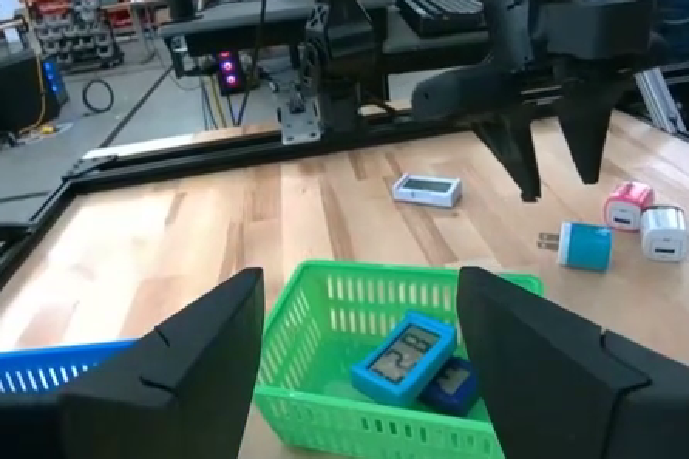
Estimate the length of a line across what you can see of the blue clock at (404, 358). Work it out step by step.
True size ≈ 3.4 cm
Edges: (384, 342), (431, 380)
Apparent size = sqrt((431 - 384)^2 + (380 - 342)^2) = 60 px
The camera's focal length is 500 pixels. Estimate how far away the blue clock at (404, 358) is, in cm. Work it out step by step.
Depth = focal length * true size / apparent size = 500 * 3.4 / 60 = 28.3 cm
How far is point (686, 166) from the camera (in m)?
0.491
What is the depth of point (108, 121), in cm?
402.4
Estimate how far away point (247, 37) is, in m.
0.971
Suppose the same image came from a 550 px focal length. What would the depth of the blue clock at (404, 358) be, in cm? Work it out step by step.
Depth = focal length * true size / apparent size = 550 * 3.4 / 60 = 31.2 cm
